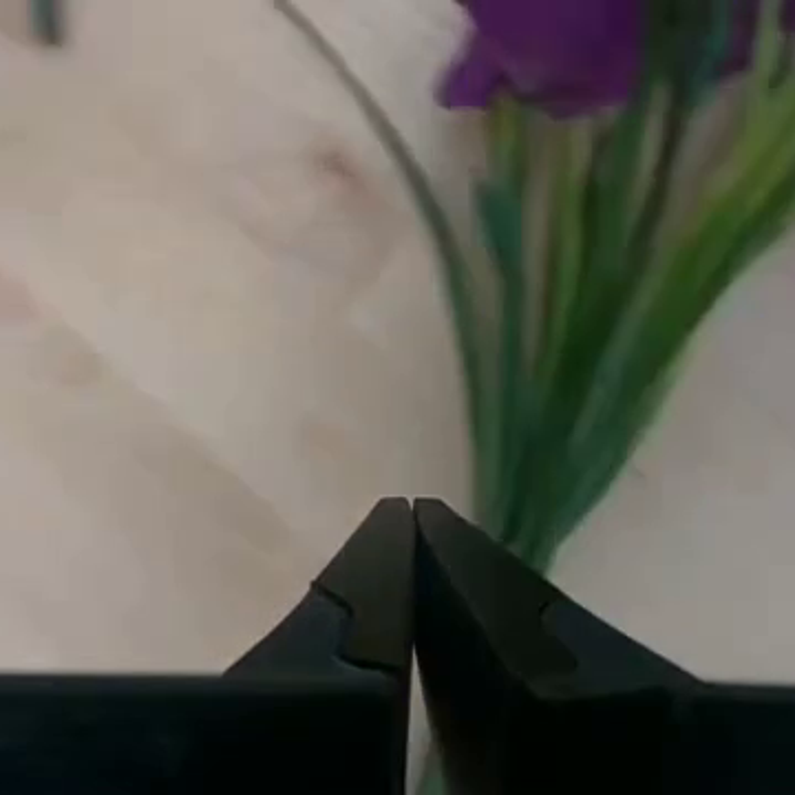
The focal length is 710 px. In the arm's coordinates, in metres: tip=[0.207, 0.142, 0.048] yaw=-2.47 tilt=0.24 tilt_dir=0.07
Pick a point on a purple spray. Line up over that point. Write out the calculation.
Purple spray: at (610, 332)
Where the gripper would land: (443, 426)
Error right in the image ≈ 0.034 m
Error up in the image ≈ 0.024 m
Image right, in the arm's axes = (cos(yaw), sin(yaw)) = (cos(-2.47), sin(-2.47)) = (-0.783, -0.622)
Image up, in the arm's axes = (-sin(yaw), cos(yaw)) = (0.622, -0.783)
Move = error right × image right + error up × image up = 0.034 × (-0.783, -0.622) + 0.024 × (0.622, -0.783) = (-0.012, -0.040) m
New position = tip + move = (0.207, 0.142) + (-0.012, -0.040) = (0.195, 0.102) m
Distance to move = √((-0.012)² + (-0.040)²) = 0.042 m
Already lined up (within 0.02 m)? 0.042 ≥ 0.02, so no
